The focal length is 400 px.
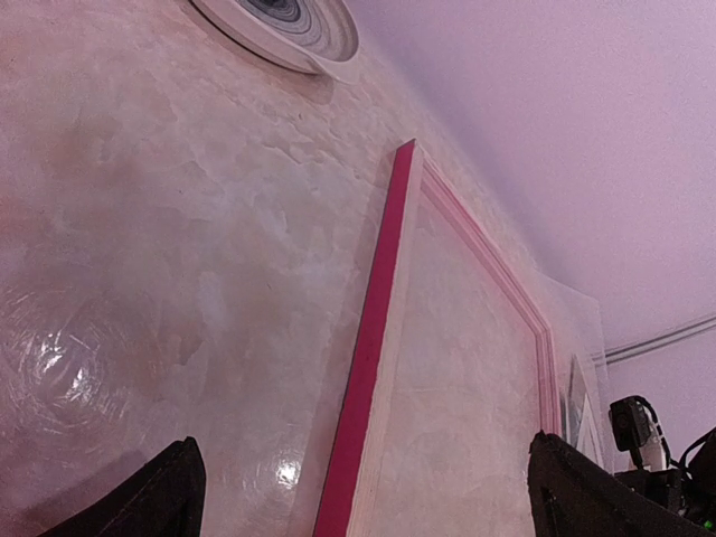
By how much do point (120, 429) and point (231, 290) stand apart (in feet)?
0.247

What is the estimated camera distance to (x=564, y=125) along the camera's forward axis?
0.464 m

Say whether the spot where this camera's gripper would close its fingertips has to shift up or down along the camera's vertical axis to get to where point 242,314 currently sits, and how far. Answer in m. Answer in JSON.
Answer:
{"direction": "up", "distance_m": 0.031}

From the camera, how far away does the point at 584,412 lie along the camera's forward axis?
59.7 centimetres

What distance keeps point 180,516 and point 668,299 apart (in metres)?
0.959

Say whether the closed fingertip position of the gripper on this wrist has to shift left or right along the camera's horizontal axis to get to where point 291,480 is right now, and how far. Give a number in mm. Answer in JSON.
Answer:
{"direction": "left", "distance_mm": 30}

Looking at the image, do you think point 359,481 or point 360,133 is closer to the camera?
point 359,481

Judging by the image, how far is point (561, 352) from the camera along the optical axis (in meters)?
0.568

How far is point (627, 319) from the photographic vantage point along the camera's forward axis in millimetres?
767

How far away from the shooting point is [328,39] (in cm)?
29.8

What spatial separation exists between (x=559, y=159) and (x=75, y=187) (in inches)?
22.32

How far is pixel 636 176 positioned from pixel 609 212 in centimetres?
8.1

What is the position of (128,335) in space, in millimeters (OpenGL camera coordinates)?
(-81, -23, -121)

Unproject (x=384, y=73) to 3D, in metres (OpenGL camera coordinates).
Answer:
(0.028, 0.215, -0.398)

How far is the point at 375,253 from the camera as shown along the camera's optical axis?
25.7 centimetres

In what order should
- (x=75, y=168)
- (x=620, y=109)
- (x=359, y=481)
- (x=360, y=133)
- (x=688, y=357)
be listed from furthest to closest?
(x=688, y=357) → (x=620, y=109) → (x=360, y=133) → (x=359, y=481) → (x=75, y=168)

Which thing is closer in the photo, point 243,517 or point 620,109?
point 243,517

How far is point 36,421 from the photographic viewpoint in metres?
0.086

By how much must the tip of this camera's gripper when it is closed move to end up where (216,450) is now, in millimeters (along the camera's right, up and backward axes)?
(-55, -17, -37)

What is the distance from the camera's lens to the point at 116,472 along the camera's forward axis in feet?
0.326

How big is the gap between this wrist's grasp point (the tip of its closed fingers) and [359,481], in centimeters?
7.4

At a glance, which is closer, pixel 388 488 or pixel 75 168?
pixel 75 168

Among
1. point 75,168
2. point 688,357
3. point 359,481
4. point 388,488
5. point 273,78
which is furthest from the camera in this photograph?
point 688,357

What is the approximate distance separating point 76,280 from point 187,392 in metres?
0.057

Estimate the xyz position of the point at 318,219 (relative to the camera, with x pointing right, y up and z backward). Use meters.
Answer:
(-0.023, 0.028, -0.224)

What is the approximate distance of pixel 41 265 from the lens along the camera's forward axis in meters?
0.103
